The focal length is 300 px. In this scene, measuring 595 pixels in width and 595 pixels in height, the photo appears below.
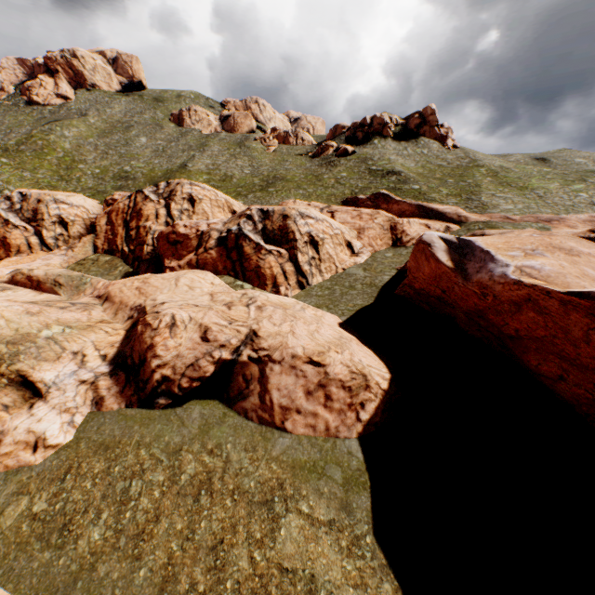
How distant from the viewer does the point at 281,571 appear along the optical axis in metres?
9.74

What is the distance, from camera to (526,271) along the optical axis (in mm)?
13289

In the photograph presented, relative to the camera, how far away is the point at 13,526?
37.0ft

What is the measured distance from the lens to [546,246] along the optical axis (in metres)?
15.0

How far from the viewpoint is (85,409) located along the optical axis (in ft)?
49.9

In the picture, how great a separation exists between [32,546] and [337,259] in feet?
82.5

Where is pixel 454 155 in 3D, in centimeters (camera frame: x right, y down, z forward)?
(3131, -2834, 5947)

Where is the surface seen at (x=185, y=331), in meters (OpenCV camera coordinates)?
(-6.15, 1.86, 16.34)

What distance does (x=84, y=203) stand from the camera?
125 ft

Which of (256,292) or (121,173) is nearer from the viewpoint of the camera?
(256,292)

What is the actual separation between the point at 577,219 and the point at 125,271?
46.4 m

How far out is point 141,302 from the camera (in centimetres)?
2025

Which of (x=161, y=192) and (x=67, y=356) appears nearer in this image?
(x=67, y=356)

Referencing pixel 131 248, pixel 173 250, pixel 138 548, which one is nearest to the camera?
pixel 138 548

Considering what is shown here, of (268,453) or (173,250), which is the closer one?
(268,453)

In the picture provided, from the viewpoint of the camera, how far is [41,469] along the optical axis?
513 inches

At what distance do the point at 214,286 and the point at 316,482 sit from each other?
15.2m

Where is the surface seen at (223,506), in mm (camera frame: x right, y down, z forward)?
(-2871, 8106, 11555)

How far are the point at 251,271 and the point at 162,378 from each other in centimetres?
1203

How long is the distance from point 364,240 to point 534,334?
64.8ft

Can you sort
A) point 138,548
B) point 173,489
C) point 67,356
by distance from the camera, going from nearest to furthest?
point 138,548 < point 173,489 < point 67,356

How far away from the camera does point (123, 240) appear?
32.6 metres

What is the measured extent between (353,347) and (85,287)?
79.1ft
